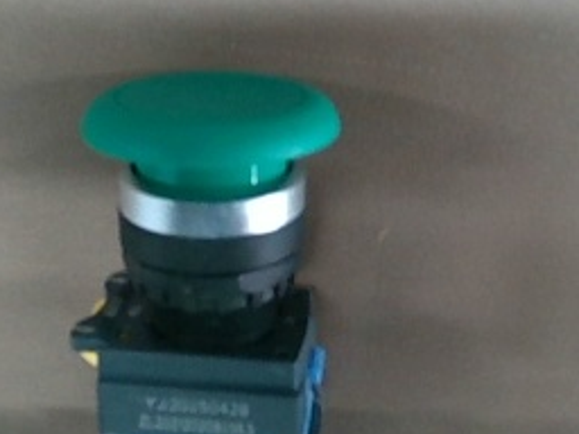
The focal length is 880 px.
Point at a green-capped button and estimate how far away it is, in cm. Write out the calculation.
Position in the image: (218, 136)
Edge pixels: (84, 136), (335, 136)
Size in the image = 335 - 84 = 251 px
True size: about 3.6 cm
Distance from the camera = focal length * true size / size in the image = 880 * 3.6 / 251 = 12.6 cm
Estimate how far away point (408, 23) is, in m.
0.147
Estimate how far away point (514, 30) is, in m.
0.146
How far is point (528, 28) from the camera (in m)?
0.146
